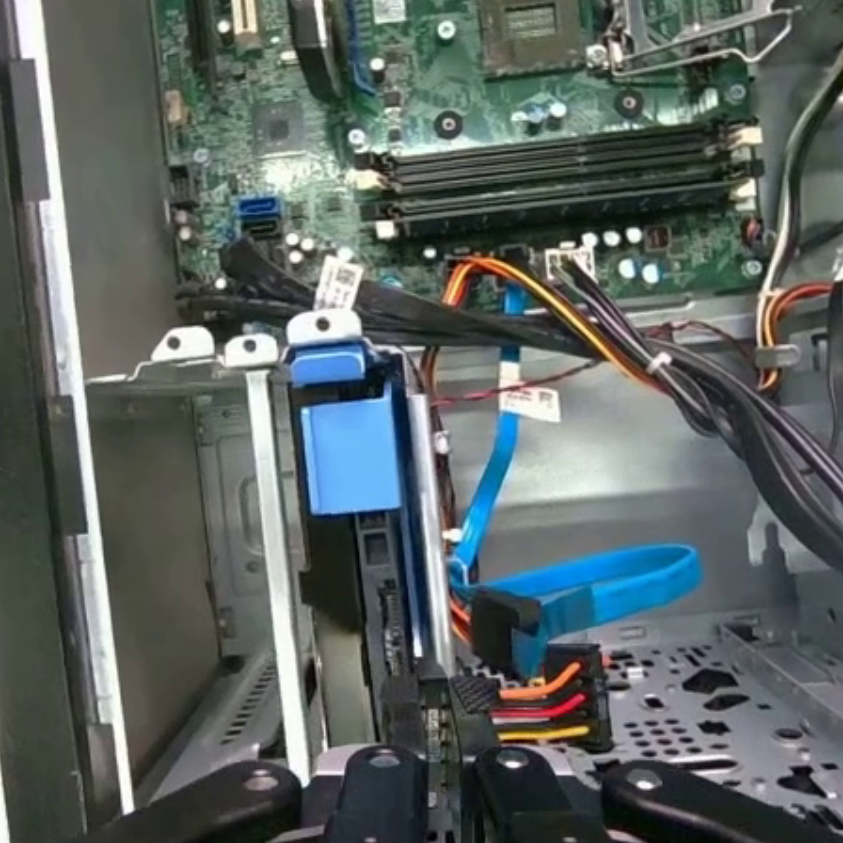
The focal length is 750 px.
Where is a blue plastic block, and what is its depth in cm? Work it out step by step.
Pixel: (350, 458)
Edges: (344, 402), (357, 513)
Size in pixels = sqrt((357 - 344)^2 + (513 - 402)^2) = 112 px
True size ≈ 2.6 cm
Depth = focal length * true size / size in pixels = 750 * 2.6 / 112 = 17.4 cm
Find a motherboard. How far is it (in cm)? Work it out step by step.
Pixel: (401, 119)
Edges: (166, 130), (757, 130)
Size in pixels = 757 - 166 = 591 px
True size ≈ 24.1 cm
Depth = focal length * true size / size in pixels = 750 * 24.1 / 591 = 30.6 cm
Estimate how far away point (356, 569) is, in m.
0.183
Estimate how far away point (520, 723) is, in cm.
17.5
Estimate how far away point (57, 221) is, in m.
0.170
